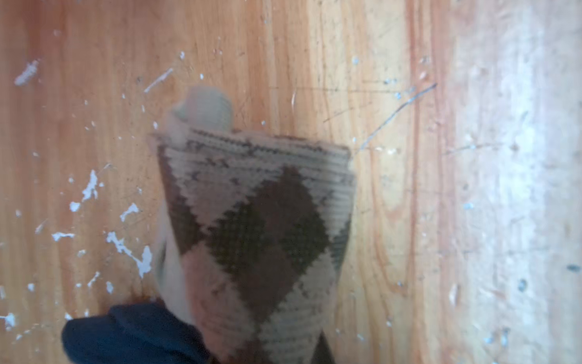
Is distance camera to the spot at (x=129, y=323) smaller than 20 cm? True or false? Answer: true
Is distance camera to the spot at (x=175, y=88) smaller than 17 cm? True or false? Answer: true
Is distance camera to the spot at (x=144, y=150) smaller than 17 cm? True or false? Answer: true
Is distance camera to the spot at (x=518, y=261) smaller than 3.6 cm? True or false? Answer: false
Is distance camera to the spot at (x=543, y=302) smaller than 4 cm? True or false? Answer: false
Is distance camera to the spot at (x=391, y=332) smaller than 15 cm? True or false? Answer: true
